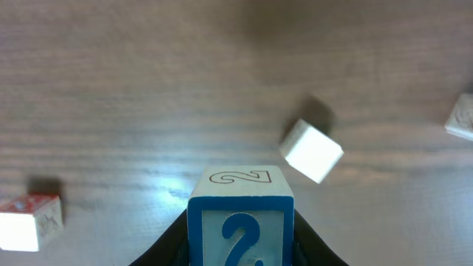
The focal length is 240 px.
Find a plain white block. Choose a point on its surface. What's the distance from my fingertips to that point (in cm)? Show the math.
Where the fingertips would meet: pixel (236, 218), depth ≈ 9.5 cm
Plain white block: pixel (311, 151), depth ≈ 16.8 cm
Ahead = object depth - fingertip depth = 16.8 - 9.5 = 7.3 cm
Right of the fingertips ≈ 5.2 cm
Down from the fingertips ≈ -2.1 cm
Straight-line distance = sqrt(ahead^2 + right^2 + down^2) = sqrt(7.3^2 + 5.2^2 + (-2.1)^2) = 9.2 cm
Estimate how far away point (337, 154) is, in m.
0.168
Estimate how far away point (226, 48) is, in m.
0.181
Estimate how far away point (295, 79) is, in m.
0.186
